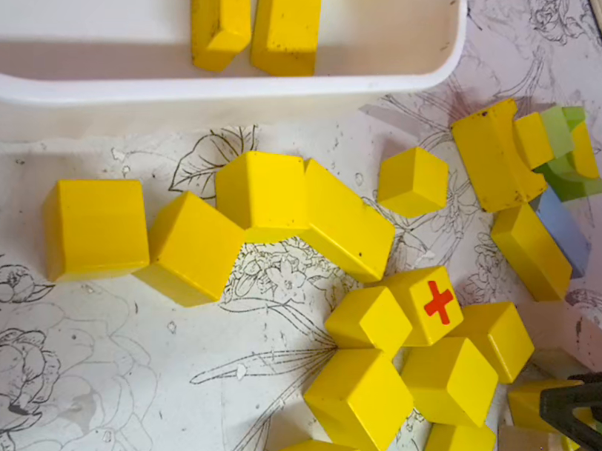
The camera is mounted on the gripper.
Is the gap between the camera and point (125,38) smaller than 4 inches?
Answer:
No
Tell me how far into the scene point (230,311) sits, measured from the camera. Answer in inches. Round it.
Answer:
~8 inches
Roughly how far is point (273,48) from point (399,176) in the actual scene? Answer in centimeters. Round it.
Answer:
~9 centimeters
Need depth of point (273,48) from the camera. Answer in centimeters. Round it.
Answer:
~23 centimeters
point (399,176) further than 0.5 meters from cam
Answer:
No
